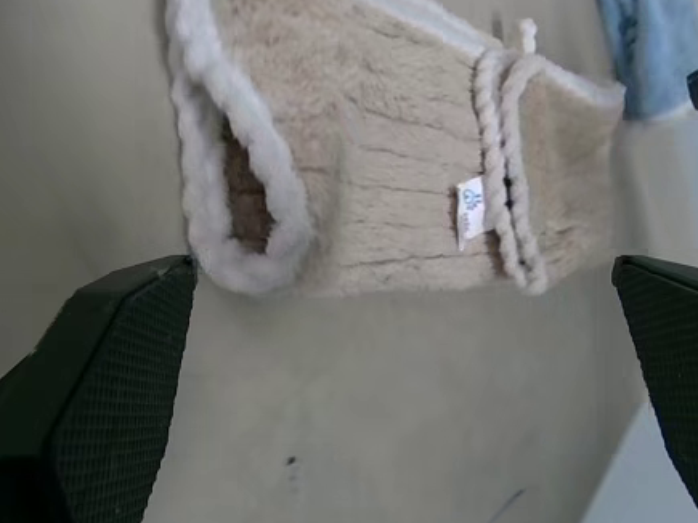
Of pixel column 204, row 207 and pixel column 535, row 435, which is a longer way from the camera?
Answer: pixel column 535, row 435
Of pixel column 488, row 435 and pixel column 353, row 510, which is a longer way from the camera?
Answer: pixel column 488, row 435
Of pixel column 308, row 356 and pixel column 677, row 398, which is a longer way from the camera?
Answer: pixel column 308, row 356
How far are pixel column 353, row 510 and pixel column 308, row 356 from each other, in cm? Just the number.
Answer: 5
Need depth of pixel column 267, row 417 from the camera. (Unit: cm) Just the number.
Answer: 17
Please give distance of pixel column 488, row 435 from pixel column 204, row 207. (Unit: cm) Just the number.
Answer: 18
